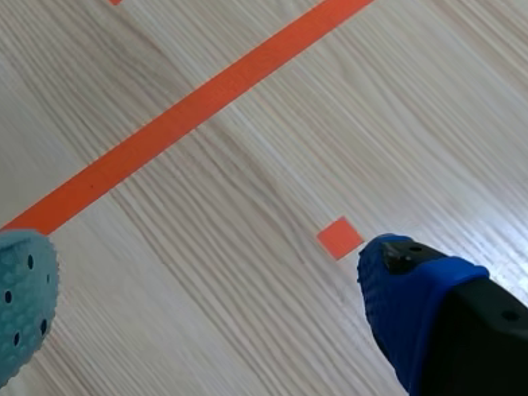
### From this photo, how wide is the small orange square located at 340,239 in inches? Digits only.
0.8

